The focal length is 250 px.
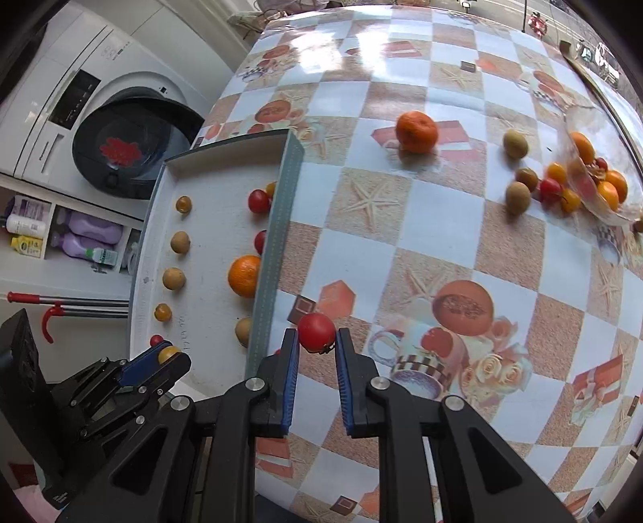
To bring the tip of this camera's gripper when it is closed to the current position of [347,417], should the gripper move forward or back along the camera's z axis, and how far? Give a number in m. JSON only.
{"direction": "back", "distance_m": 0.062}

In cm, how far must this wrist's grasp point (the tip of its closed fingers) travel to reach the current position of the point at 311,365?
8.2

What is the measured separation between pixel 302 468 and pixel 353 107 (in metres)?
0.37

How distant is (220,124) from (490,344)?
0.41m

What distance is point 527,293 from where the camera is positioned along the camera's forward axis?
14.3cm

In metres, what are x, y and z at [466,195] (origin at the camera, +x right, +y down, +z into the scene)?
(0.126, -0.066, 0.171)

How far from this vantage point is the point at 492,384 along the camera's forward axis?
0.14 m

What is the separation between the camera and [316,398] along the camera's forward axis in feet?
0.64

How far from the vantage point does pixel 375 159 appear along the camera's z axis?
203mm

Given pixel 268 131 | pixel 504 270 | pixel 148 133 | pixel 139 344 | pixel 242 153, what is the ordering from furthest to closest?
pixel 148 133 → pixel 139 344 → pixel 242 153 → pixel 268 131 → pixel 504 270

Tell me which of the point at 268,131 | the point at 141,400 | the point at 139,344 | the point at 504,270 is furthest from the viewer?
the point at 139,344

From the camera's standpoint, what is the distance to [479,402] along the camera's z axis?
0.14 m

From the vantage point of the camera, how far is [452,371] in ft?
0.52

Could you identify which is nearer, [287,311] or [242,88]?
[287,311]

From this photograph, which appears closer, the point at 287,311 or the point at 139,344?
the point at 287,311

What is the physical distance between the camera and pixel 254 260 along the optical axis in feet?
0.66

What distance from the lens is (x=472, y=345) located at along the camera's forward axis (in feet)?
0.51

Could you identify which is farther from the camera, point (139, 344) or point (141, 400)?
point (139, 344)

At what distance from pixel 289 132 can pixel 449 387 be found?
255 millimetres

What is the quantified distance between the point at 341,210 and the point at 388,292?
0.08m

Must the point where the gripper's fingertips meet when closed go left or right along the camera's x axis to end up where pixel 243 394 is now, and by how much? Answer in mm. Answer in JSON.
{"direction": "left", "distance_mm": 25}

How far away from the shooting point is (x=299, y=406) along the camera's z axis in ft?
0.65

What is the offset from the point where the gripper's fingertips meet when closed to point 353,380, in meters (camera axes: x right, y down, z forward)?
(0.012, 0.001, -0.048)

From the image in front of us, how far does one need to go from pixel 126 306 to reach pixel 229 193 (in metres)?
0.50

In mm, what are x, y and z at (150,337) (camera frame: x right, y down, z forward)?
(-227, 87, 279)

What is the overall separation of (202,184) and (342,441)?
32.5 centimetres

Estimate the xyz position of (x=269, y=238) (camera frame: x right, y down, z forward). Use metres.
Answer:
(-0.037, -0.029, 0.194)
